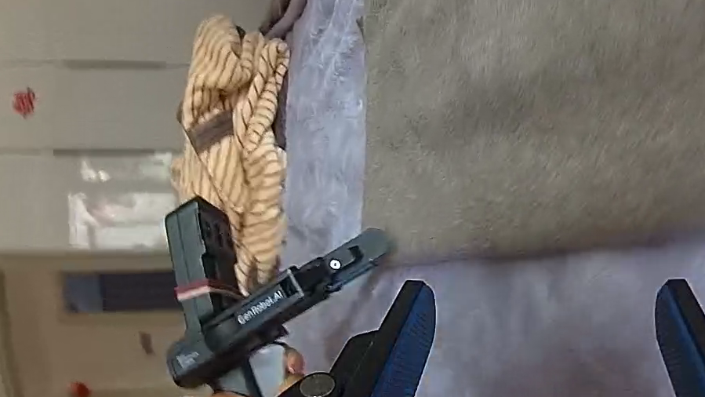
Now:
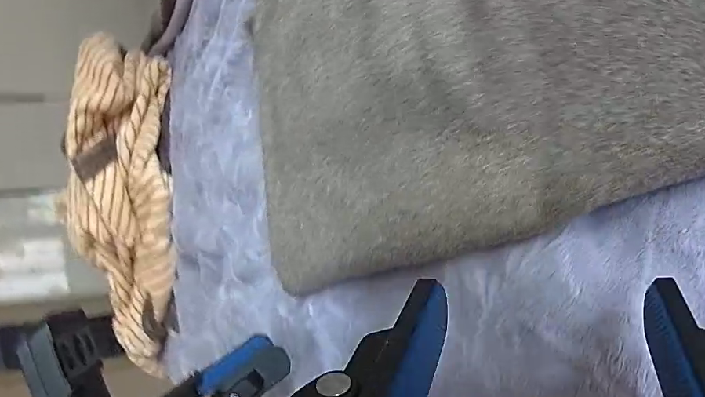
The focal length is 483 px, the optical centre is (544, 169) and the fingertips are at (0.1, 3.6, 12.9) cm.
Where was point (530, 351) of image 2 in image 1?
[567, 357]
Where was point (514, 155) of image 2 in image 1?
[571, 161]
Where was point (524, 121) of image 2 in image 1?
[581, 128]
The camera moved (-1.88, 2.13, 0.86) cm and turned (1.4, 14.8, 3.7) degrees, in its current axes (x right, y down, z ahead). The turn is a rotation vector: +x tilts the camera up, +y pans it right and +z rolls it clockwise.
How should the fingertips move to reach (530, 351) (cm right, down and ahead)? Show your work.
Match in image 1: (567, 357)
Lens distortion: too large to triangulate
Depth: about 16.9 cm
Right of the camera: about -0.5 cm
Down from the camera: about 6.7 cm
Offset = (right, down, depth) - fingertips = (-0.5, 6.7, 16.9) - (0.1, 3.6, 12.9) = (-0.6, 3.1, 4.0) cm
Between the fingers? no
